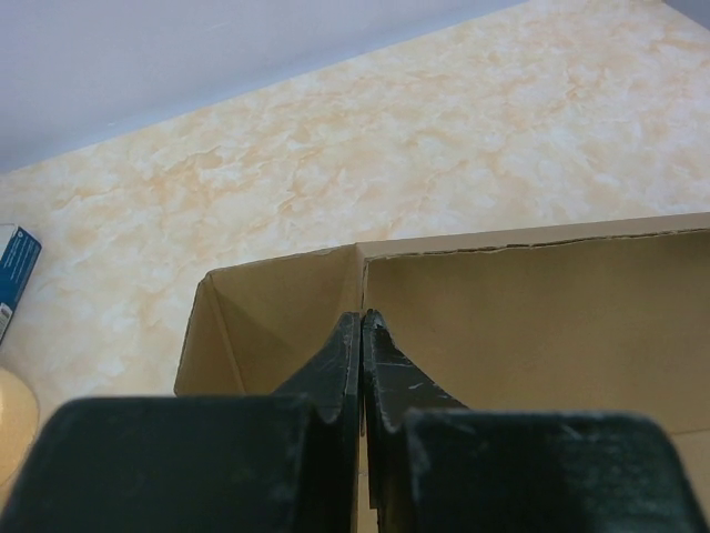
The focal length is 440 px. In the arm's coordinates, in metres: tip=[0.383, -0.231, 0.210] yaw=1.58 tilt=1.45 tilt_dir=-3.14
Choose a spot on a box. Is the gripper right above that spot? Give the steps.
Box: at (20, 249)
Spot straight below the gripper: (365, 440)
Error right in the image ≈ -0.292 m
Error up in the image ≈ 0.145 m
Image right, in the arm's axes = (cos(yaw), sin(yaw)) = (cos(1.58), sin(1.58)) = (-0.009, 1.000)
Image up, in the arm's axes = (-sin(yaw), cos(yaw)) = (-1.000, -0.009)
Move = error right * image right + error up * image up = -0.292 * (-0.009, 1.000) + 0.145 * (-1.000, -0.009) = (-0.142, -0.293) m
Goal = tip + move = (0.383, -0.231) + (-0.142, -0.293) = (0.241, -0.524) m
Distance to move = sqrt((-0.142)^2 + (-0.293)^2) = 0.326 m
Lined up (within 0.02 m)? 0.326 >= 0.02, so no
